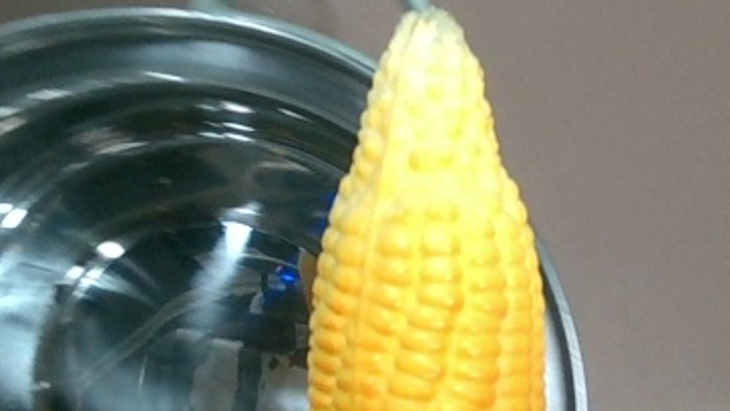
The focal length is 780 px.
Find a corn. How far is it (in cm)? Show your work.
Location: (425, 363)
Opposite edges: (310, 371), (541, 371)
Apparent span = 541 − 310 = 231 px
Real span ≈ 4.1 cm
Depth = focal length × real span / apparent span = 780 × 4.1 / 231 = 13.8 cm
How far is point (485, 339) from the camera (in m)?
0.131
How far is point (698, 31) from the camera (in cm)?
38.2
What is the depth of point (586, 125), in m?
0.373
